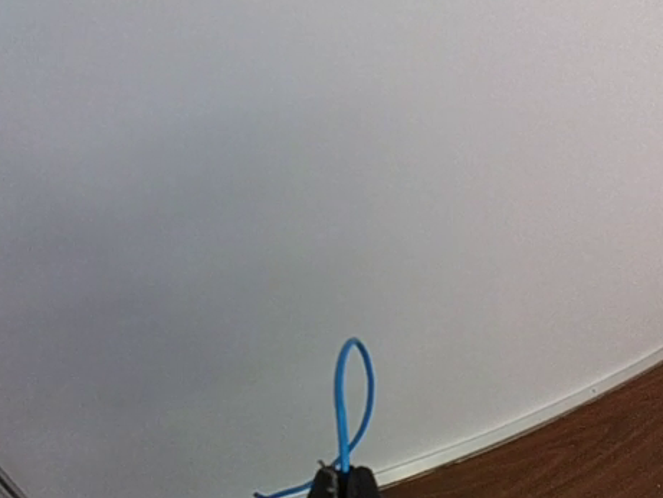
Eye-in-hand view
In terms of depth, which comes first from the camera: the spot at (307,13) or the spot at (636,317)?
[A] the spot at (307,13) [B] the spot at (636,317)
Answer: A
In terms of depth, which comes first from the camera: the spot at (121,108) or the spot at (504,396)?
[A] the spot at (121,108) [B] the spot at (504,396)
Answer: A
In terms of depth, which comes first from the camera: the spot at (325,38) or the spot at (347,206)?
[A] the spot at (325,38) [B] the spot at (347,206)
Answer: A
